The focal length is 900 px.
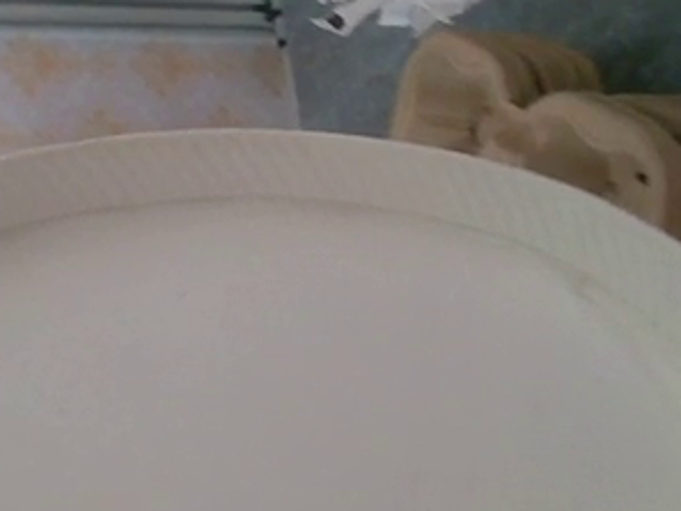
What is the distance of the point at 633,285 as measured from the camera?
0.364ft

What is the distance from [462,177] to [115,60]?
0.742m

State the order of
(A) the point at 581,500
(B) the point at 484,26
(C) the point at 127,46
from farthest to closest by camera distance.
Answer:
(C) the point at 127,46
(B) the point at 484,26
(A) the point at 581,500

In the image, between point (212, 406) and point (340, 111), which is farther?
point (340, 111)

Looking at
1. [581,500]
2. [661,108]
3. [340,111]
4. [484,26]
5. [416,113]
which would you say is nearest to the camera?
[581,500]

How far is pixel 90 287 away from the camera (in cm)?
11.2

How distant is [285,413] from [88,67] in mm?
763

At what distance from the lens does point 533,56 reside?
18.31 inches

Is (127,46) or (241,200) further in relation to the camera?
(127,46)

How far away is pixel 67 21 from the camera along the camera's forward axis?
778 mm

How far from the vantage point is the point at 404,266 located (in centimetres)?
11.9

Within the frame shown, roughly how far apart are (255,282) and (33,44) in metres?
0.735

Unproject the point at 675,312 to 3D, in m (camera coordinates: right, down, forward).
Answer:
(0.036, 0.007, 0.105)

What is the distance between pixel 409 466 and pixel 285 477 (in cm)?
1.2

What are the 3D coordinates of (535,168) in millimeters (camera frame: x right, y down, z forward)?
(88, -40, 435)

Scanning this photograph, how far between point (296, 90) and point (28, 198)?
69.4 cm

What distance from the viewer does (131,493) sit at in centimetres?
8.2

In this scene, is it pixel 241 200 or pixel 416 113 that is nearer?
pixel 241 200

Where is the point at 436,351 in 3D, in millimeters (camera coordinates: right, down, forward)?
(10, 11, 103)

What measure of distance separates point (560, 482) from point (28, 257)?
72 millimetres

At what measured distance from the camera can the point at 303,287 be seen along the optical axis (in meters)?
0.114

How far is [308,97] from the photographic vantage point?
792 millimetres

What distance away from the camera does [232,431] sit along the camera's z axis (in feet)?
0.295
